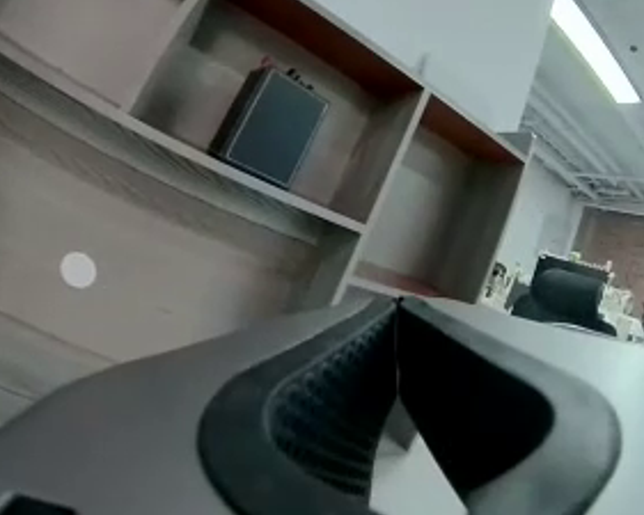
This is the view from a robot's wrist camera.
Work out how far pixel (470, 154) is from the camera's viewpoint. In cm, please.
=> 60.3 cm.
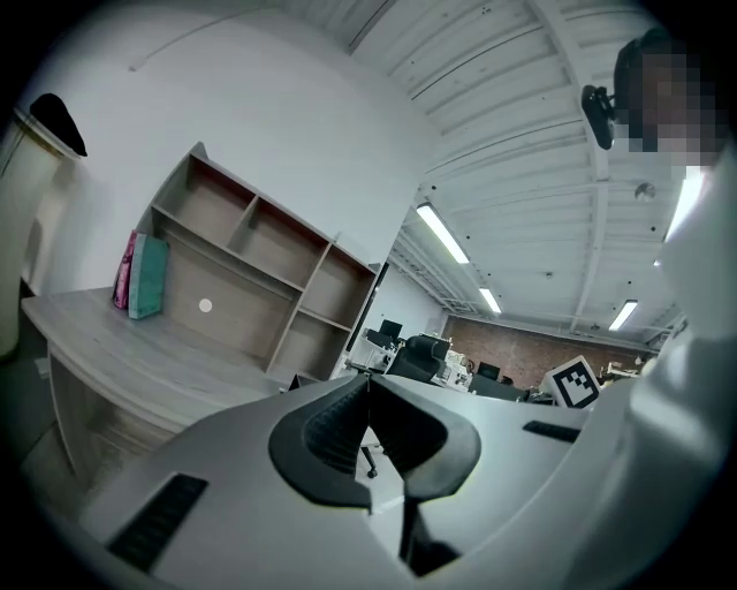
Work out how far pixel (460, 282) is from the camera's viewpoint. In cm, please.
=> 390.9 cm.
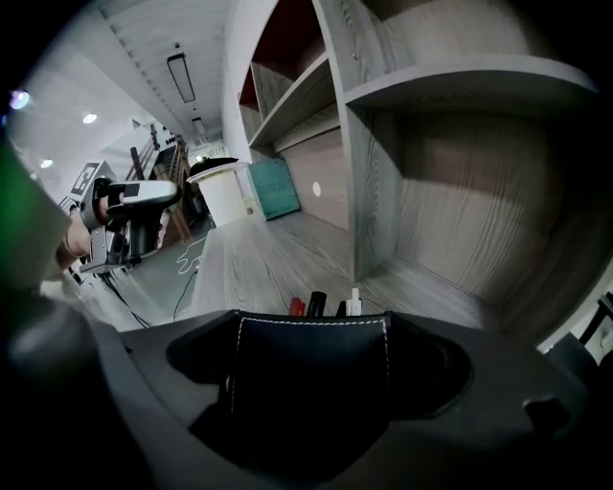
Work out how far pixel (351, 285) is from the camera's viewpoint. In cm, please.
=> 25.3 cm.
